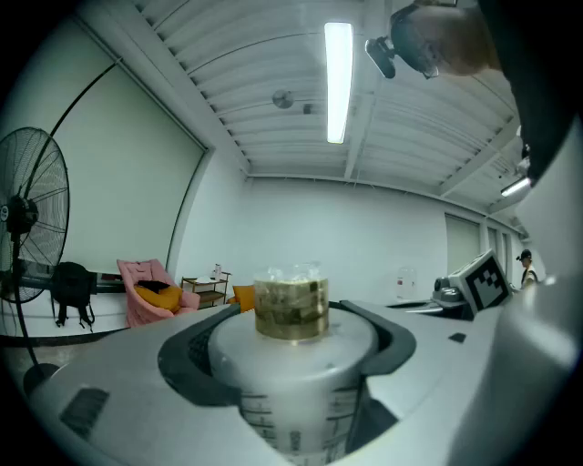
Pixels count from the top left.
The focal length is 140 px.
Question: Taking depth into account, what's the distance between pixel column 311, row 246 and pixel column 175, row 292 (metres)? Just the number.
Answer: 2.15

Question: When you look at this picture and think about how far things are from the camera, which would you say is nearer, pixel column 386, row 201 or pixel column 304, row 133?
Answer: pixel column 304, row 133

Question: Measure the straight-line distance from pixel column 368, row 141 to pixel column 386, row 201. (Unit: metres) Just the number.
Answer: 1.31

